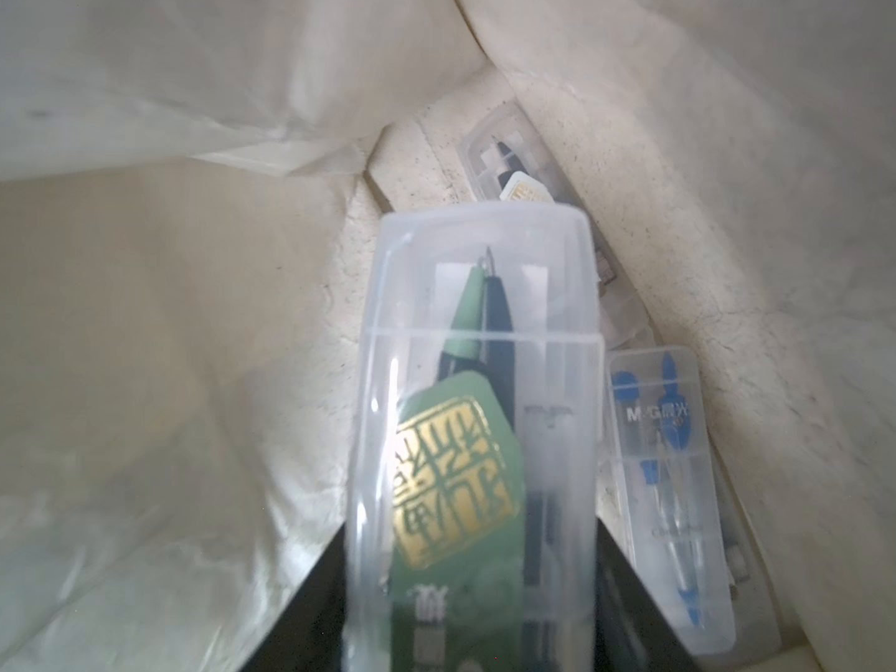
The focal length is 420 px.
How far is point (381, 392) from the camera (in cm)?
7.9
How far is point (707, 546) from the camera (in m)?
0.192
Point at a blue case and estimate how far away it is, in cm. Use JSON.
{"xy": [669, 485], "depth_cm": 19.4}
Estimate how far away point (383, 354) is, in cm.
8.1
